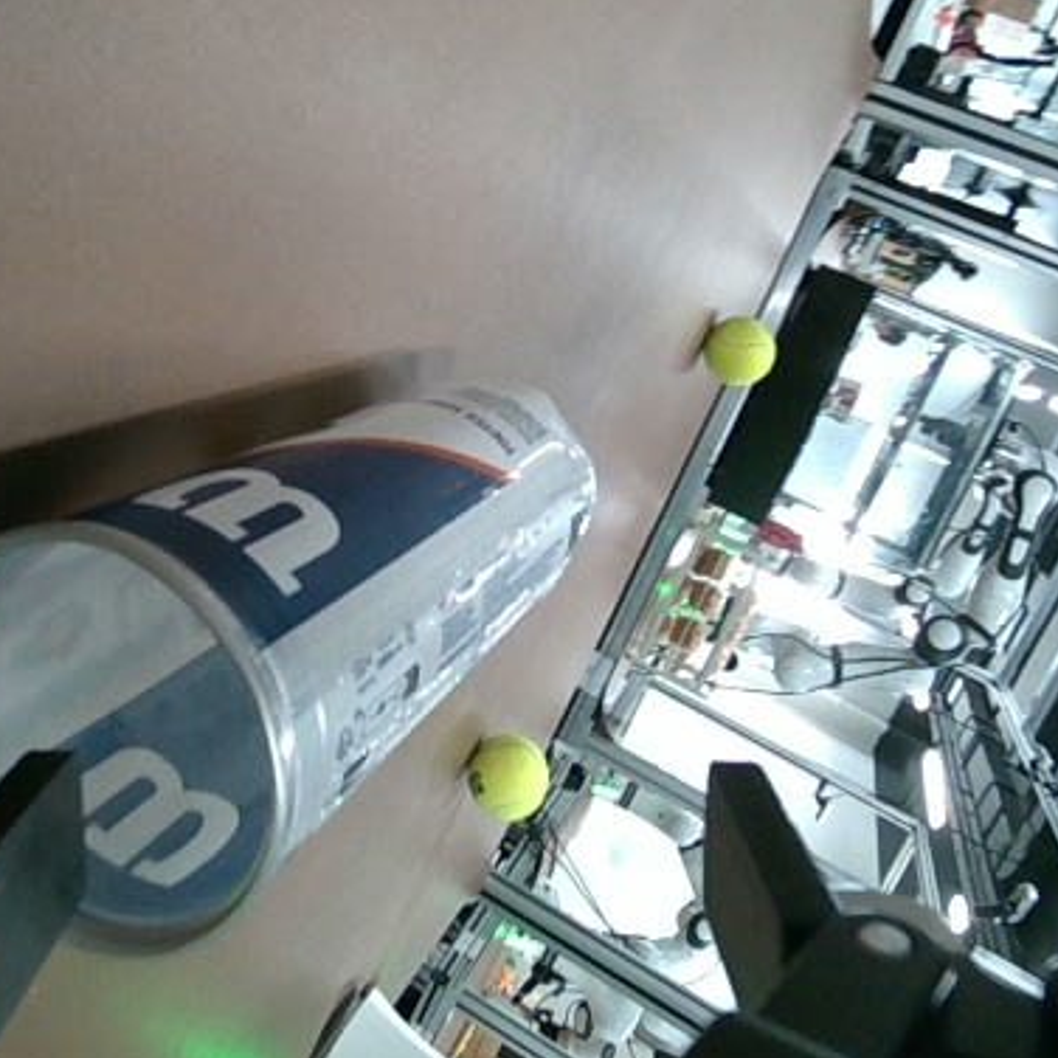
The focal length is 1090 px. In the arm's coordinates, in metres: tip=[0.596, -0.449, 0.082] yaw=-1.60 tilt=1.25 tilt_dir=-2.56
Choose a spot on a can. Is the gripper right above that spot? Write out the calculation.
Can: at (226, 637)
Spot straight below the gripper: (283, 756)
Offset right in the picture ≈ 0.009 m, after correcting for the viewing angle (in raw pixels, the point is left of the landing spot)
Offset up in the picture ≈ 0.012 m
Picture right, in the arm's axes = (cos(yaw), sin(yaw)) = (cos(-1.60), sin(-1.60)) = (-0.029, -1.000)
Picture up, in the arm's axes = (-sin(yaw), cos(yaw)) = (1.000, -0.029)
Move = offset right * picture right + offset up * picture up = 0.009 * (-0.029, -1.000) + 0.012 * (1.000, -0.029) = (0.012, -0.009) m
New position = tip + move = (0.596, -0.449) + (0.012, -0.009) = (0.608, -0.458) m
Distance to move = sqrt(0.012^2 + (-0.009)^2) = 0.015 m
Lined up (within 0.02 m)? 0.015 < 0.02, so yes
